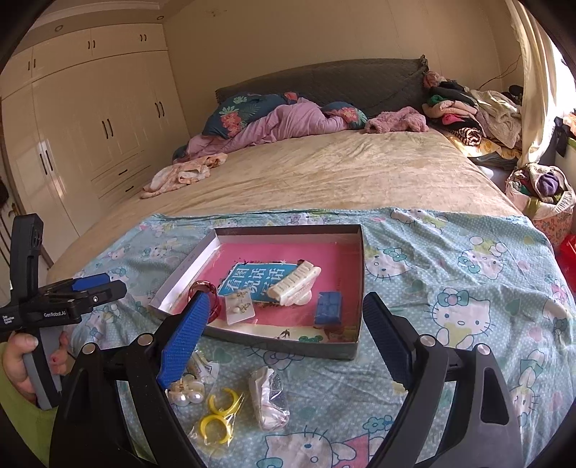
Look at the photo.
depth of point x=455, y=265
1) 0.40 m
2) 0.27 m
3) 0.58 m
2)
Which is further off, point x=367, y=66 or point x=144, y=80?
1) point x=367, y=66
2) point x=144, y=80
2)
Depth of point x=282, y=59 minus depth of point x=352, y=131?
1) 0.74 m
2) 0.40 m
2)
